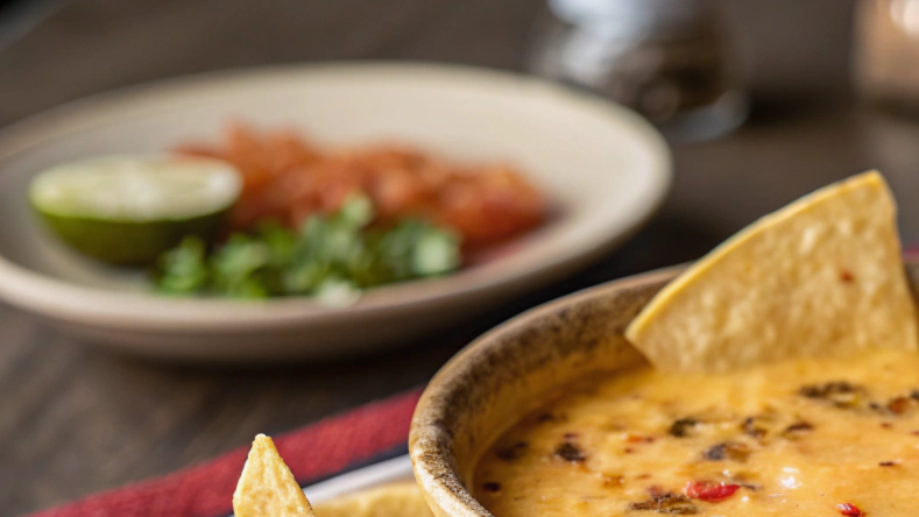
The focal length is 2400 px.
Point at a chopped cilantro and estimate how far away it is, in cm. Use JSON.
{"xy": [309, 259], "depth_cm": 61.1}
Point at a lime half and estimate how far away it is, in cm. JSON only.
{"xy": [134, 204], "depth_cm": 62.8}
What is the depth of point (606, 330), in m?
0.46
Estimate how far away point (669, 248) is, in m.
0.66
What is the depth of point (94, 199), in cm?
63.1
